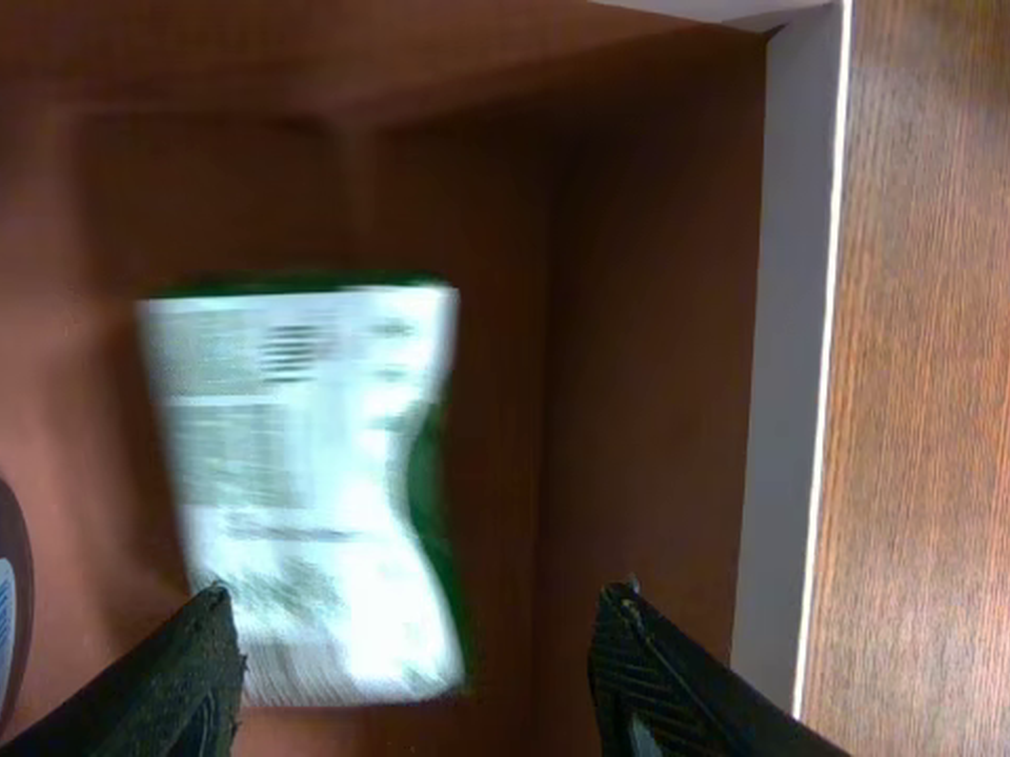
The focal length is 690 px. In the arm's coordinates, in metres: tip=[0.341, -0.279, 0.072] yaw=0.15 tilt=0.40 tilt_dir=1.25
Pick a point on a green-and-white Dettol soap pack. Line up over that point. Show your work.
Green-and-white Dettol soap pack: at (299, 364)
Going straight down, the gripper lands at: (379, 532)
Offset right in the picture: about -0.015 m
Offset up in the picture: about 0.033 m
Picture right, in the arm's axes = (cos(yaw), sin(yaw)) = (cos(0.15), sin(0.15)) = (0.989, 0.149)
Picture up, in the arm's axes = (-sin(yaw), cos(yaw)) = (-0.149, 0.989)
Move = offset right * picture right + offset up * picture up = -0.015 * (0.989, 0.149) + 0.033 * (-0.149, 0.989) = (-0.020, 0.030) m
Target = tip + move = (0.341, -0.279) + (-0.020, 0.030) = (0.321, -0.249) m
Distance to move = sqrt((-0.020)^2 + 0.030^2) = 0.036 m
Lined up before moving (within 0.02 m)? 0.036 >= 0.02, so no
